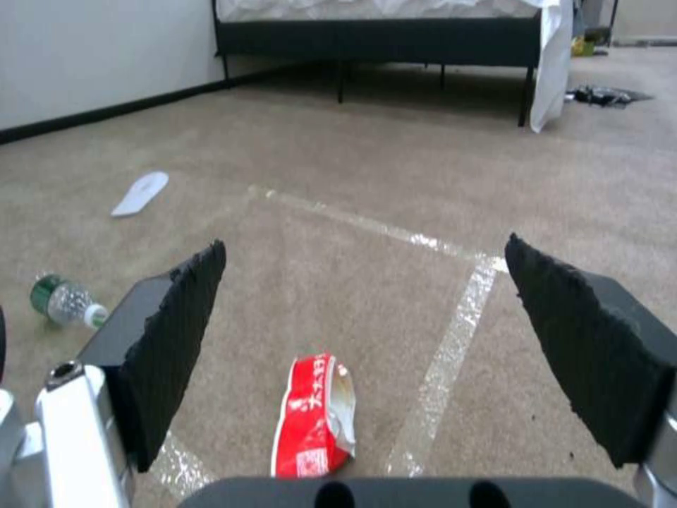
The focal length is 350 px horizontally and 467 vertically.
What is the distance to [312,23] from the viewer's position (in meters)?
1.98

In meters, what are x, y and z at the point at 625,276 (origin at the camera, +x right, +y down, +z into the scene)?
(0.585, 0.032, 0.693)

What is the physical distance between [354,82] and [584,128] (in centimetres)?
150.5

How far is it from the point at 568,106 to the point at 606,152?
2.086 feet

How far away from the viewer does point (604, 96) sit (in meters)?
1.78

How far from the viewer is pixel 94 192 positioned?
3.689 feet

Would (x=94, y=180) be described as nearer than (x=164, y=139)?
Yes

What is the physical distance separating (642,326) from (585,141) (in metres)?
1.59

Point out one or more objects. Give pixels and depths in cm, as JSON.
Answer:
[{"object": "white slipper", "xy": [140, 192], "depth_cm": 110.6}, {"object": "red wrapper", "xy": [314, 417], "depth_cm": 44.3}, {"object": "green-labelled bottle", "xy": [64, 300], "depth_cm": 62.6}]

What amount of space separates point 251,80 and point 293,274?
7.563 ft

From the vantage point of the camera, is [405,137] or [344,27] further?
[344,27]

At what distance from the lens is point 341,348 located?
575mm

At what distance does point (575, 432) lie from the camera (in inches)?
17.65

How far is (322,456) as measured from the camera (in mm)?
398

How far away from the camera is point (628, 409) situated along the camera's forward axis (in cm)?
7.5

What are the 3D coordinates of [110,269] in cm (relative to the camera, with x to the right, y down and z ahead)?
(-52.1, 2.5, 78.1)

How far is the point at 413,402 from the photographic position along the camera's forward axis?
1.606ft

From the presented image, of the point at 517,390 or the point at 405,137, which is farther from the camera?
the point at 405,137
